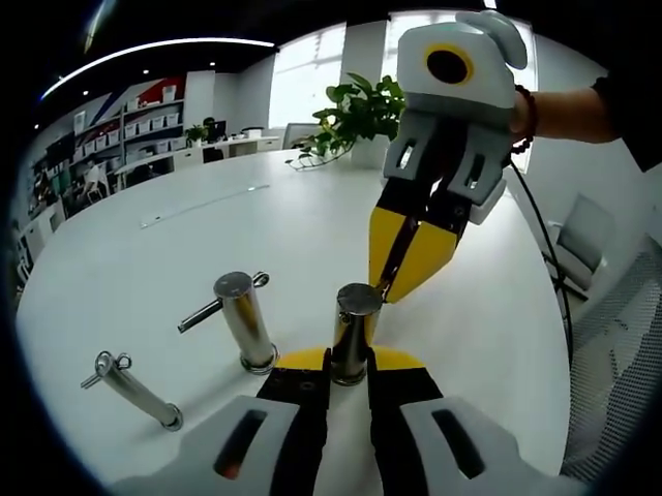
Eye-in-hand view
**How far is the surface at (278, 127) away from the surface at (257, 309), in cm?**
431.0 cm

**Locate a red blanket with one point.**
This photo doesn't show any red blanket.

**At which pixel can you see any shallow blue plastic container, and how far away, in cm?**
The camera can't see the shallow blue plastic container from here.

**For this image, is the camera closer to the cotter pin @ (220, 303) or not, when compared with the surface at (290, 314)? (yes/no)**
yes

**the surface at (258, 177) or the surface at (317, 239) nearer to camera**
the surface at (317, 239)

